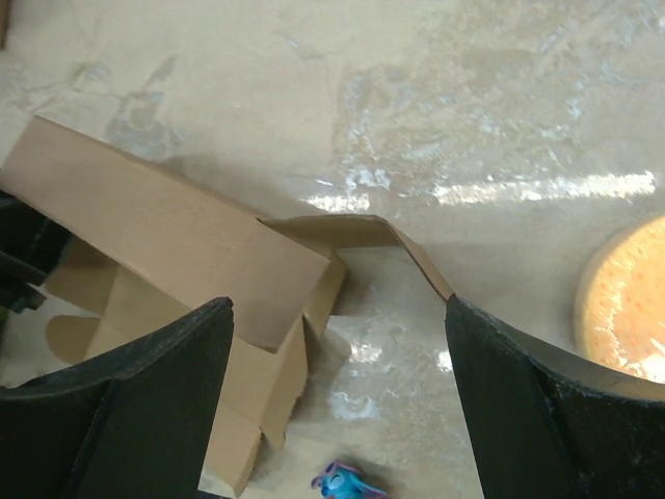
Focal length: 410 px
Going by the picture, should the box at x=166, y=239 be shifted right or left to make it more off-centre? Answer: left
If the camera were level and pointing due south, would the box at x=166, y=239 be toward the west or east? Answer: east
